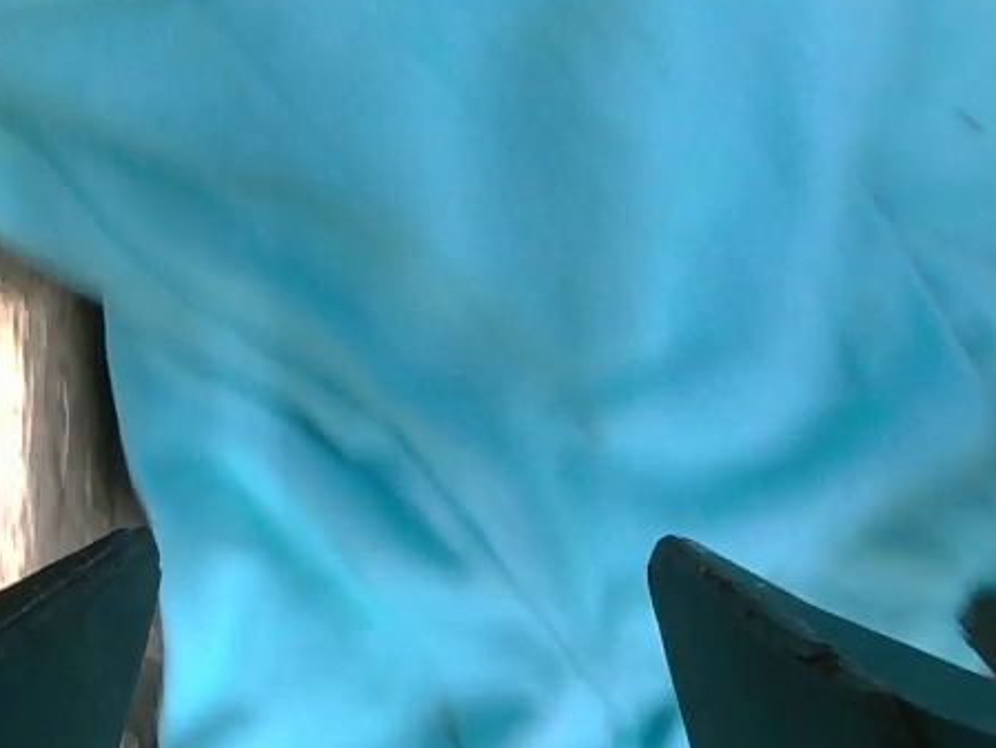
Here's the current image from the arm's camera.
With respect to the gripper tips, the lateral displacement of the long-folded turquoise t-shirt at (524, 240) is 2 cm right.
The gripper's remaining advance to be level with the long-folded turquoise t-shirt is 5 cm.
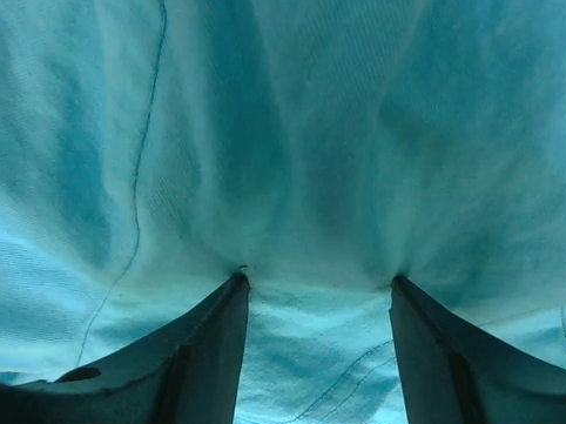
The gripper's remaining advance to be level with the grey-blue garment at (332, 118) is 1 cm.
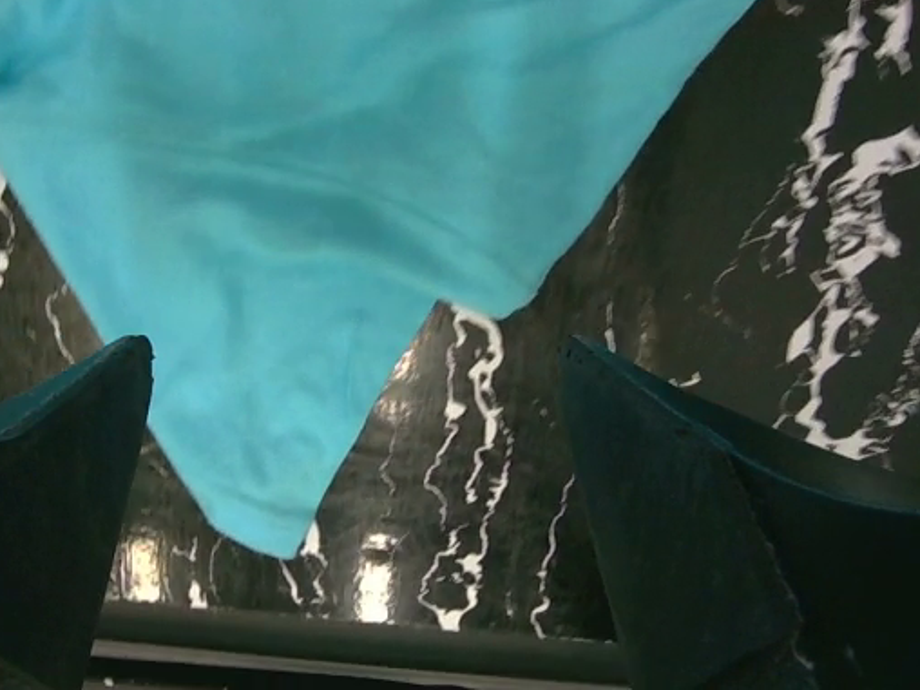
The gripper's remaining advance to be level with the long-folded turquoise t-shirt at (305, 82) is 11 cm.
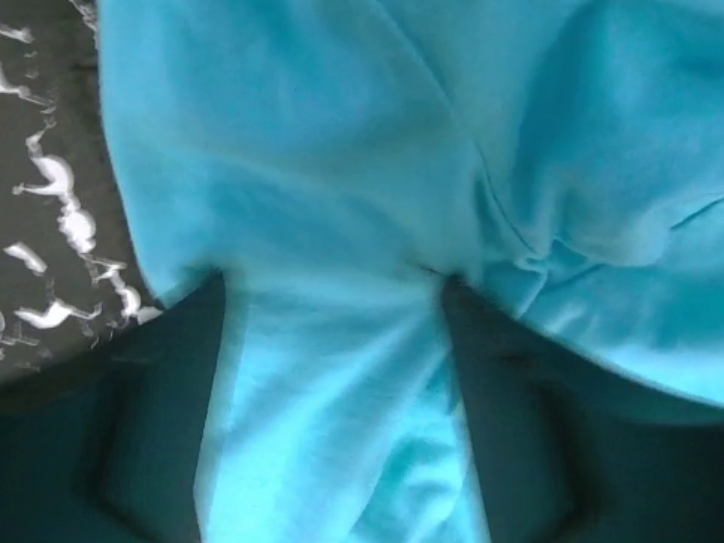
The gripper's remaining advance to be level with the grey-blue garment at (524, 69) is 2 cm.
